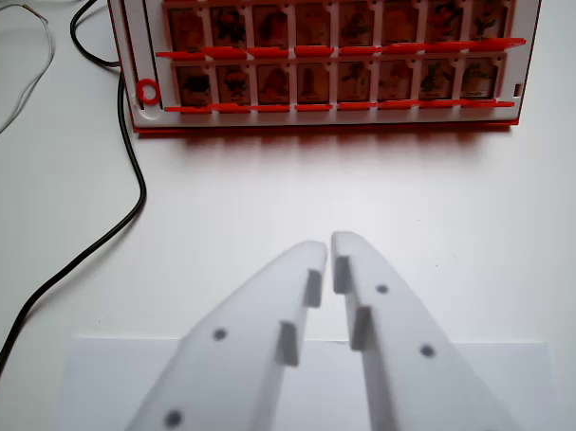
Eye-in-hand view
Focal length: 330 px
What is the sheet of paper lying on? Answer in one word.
Table
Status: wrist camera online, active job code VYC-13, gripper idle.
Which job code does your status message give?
Job code VYC-13
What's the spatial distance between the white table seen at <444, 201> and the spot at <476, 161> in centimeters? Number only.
4.6
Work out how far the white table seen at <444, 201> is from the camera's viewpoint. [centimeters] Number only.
24.1
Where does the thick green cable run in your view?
The thick cable is black, not green, and it runs down the left side.
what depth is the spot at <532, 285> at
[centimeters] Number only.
21.2
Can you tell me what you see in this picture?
Your pale gripper fingers reach over a white table with a sheet of white paper, a black cable, a thin white cable and a red and white board holding rows of small picture tiles.
